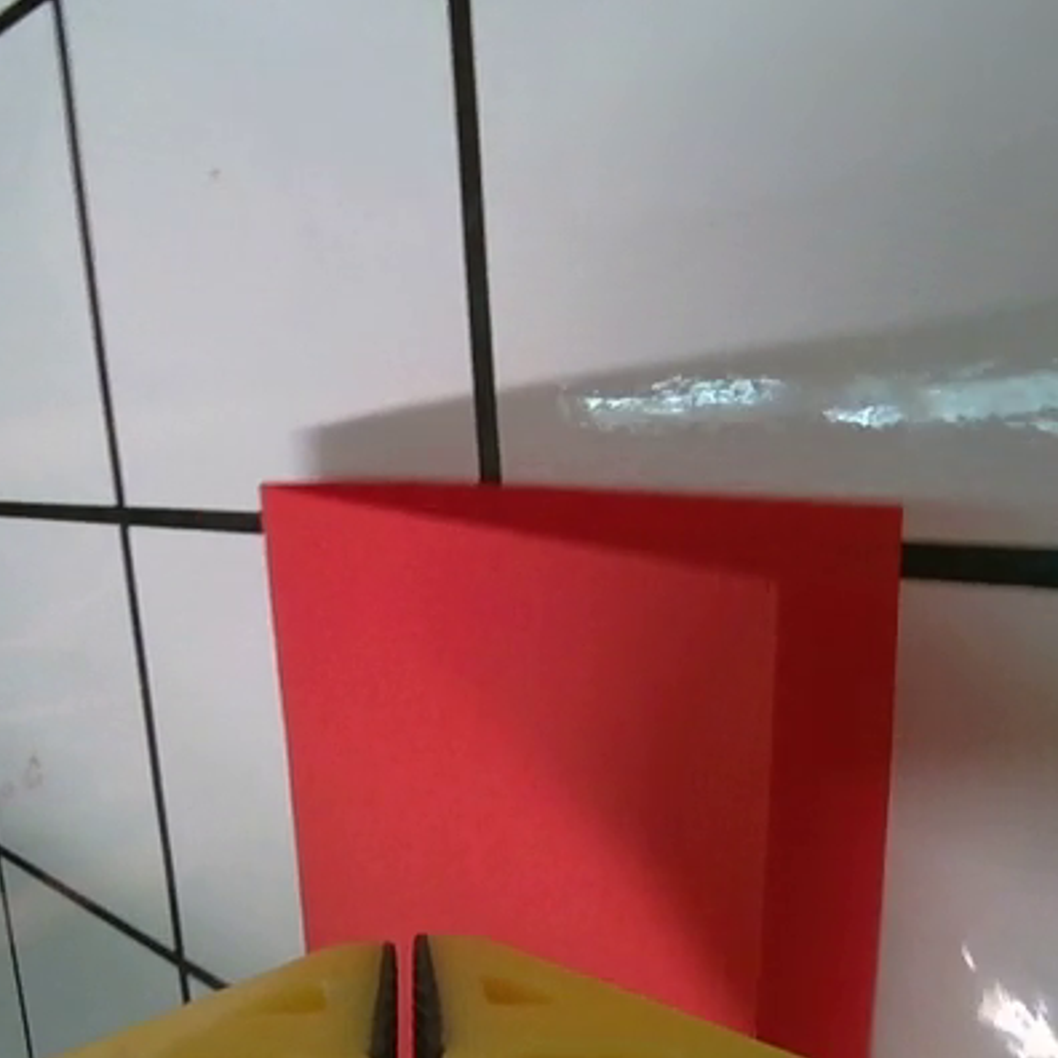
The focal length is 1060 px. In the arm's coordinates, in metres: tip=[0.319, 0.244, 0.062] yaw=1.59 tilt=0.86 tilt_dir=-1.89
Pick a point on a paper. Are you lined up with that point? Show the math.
Paper: at (546, 730)
Going straight down, the gripper lands at: (620, 878)
Gap right in the picture ≈ -0.011 m
Gap up in the picture ≈ 0.014 m
Picture right, in the arm's axes = (cos(yaw), sin(yaw)) = (cos(1.59), sin(1.59)) = (-0.019, 1.000)
Picture up, in the arm's axes = (-sin(yaw), cos(yaw)) = (-1.000, -0.019)
Move = gap right × picture right + gap up × picture up = -0.011 × (-0.019, 1.000) + 0.014 × (-1.000, -0.019) = (-0.014, -0.011) m
Target = tip + move = (0.319, 0.244) + (-0.014, -0.011) = (0.305, 0.233) m
Length of the move = √((-0.014)² + (-0.011)²) = 0.018 m
Lined up (within 0.02 m)? 0.018 < 0.02, so yes
